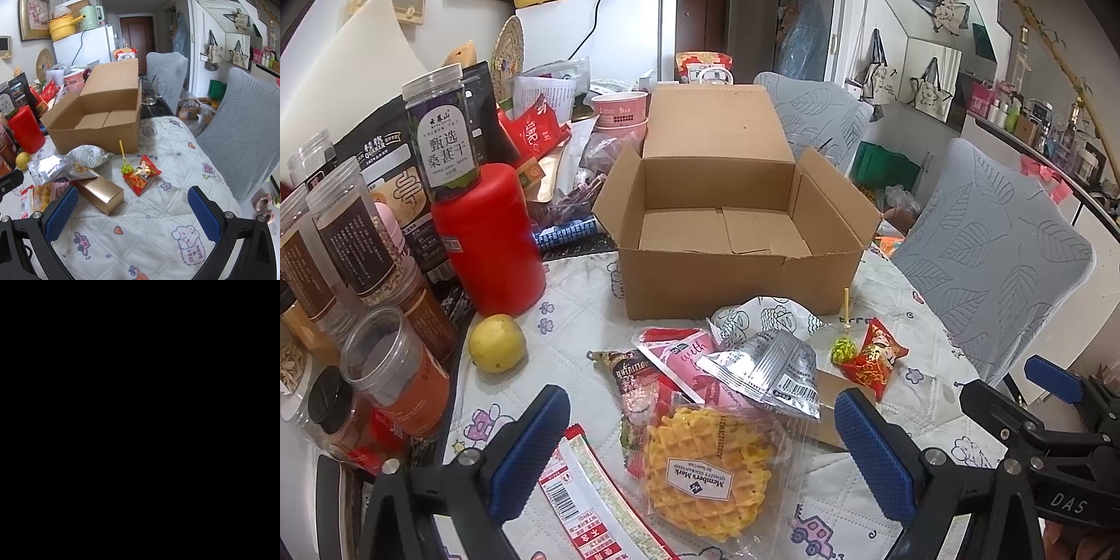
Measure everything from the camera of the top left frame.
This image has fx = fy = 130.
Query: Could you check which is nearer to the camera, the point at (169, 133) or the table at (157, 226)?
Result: table at (157, 226)
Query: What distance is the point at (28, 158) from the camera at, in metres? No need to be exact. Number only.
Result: 0.30
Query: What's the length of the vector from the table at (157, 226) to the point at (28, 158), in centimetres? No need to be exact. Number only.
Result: 40
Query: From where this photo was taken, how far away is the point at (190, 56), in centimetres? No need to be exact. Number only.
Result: 157
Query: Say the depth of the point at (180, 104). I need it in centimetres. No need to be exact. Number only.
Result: 165
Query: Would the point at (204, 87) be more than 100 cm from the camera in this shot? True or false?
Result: true
